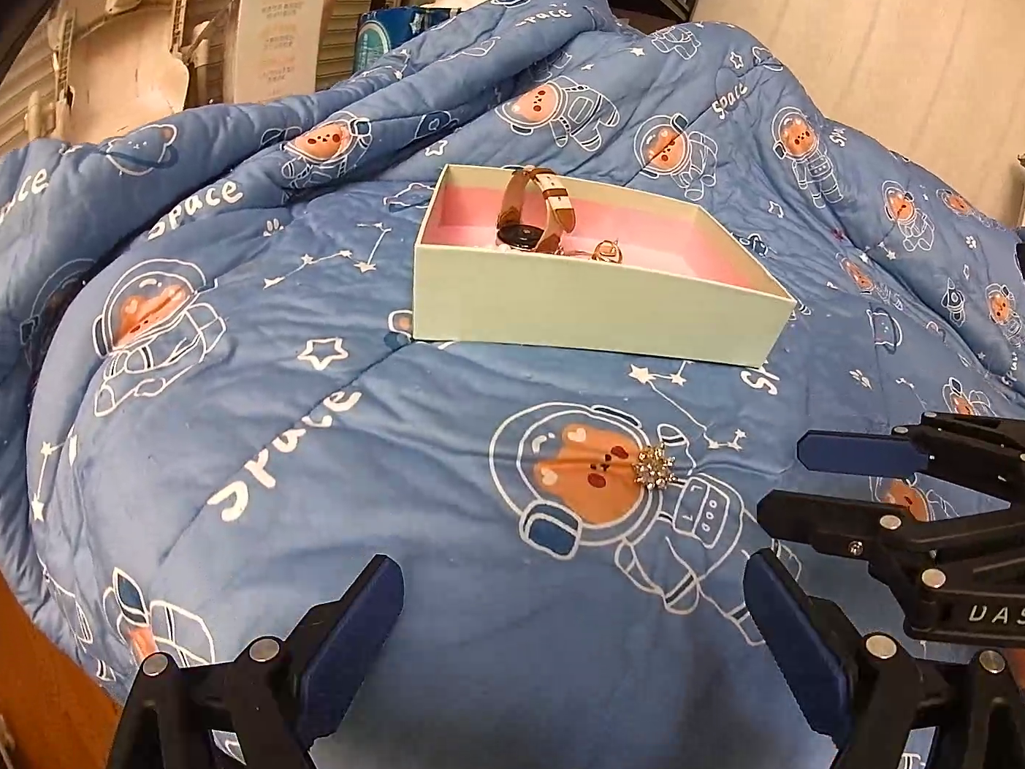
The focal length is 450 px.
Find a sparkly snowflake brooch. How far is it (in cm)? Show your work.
Location: (654, 468)
Edge pixels: (649, 445), (659, 489)
Apparent size = √((659 - 649)² + (489 - 445)²) = 45 px
Actual size ≈ 1.9 cm
Distance from the camera = focal length × actual size / apparent size = 450 × 1.9 / 45 = 19.0 cm
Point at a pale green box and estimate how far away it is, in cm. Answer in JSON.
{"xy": [591, 318], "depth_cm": 20.9}
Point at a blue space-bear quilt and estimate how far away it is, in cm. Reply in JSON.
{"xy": [357, 449], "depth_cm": 14.4}
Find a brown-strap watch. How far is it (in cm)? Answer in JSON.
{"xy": [532, 212], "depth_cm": 29.5}
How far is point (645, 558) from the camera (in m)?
0.147
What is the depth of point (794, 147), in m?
0.422
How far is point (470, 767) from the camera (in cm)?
8.7
